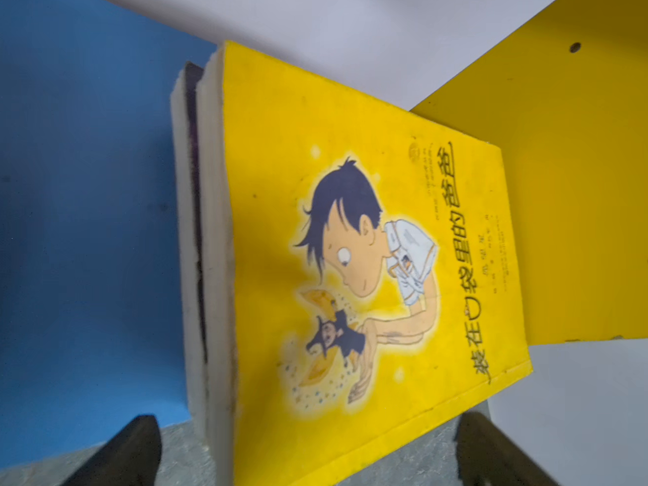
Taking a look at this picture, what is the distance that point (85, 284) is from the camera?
132mm

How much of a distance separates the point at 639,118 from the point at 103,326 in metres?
0.284

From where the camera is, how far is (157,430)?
96 mm

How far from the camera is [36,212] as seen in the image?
0.420 ft

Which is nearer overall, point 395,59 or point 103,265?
point 103,265

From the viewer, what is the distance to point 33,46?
5.62 inches

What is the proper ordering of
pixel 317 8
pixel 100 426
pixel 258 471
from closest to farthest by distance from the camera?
1. pixel 258 471
2. pixel 100 426
3. pixel 317 8

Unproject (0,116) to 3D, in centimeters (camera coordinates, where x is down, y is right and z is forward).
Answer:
(-4.9, -13.4, 12.8)

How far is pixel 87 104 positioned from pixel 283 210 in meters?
0.114

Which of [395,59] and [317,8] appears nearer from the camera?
[317,8]

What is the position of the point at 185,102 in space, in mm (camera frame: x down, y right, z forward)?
(-58, -62, 144)

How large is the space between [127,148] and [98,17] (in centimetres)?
6.9

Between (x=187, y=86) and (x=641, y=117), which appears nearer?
(x=187, y=86)

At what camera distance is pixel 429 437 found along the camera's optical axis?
16.93 inches

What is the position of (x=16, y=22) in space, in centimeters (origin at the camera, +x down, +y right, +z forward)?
(-9.3, -13.9, 14.1)

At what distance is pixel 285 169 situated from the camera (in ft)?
0.402

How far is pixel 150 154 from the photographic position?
0.163 m

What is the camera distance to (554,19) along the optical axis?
0.226 m

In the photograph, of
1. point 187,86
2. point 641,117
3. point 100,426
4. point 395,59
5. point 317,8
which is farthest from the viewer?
point 395,59

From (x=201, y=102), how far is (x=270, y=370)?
9.6 centimetres

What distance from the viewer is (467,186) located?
8.21 inches

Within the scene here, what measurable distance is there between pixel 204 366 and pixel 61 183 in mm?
97

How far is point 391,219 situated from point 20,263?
15.5cm
